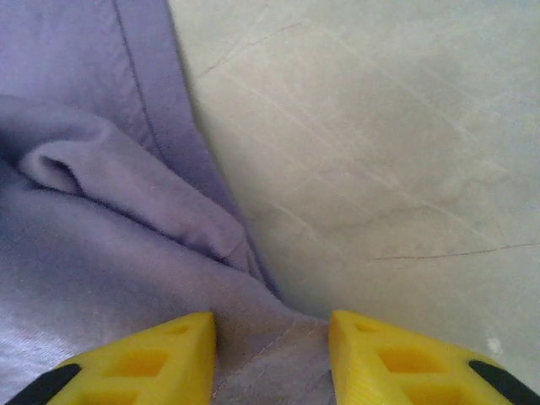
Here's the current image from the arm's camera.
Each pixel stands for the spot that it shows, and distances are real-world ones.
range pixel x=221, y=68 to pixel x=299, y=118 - 3 centimeters.
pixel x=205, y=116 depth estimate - 10 centimeters.
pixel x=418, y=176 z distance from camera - 8 centimeters.
